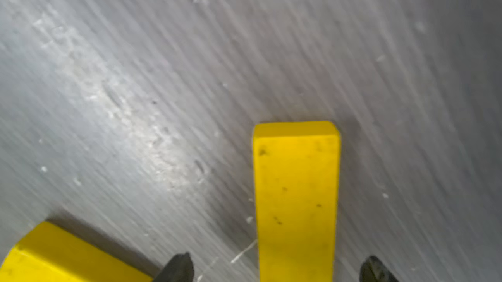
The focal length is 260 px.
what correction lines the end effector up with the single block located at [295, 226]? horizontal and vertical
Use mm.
Shift it 2 mm to the right and 14 mm up.

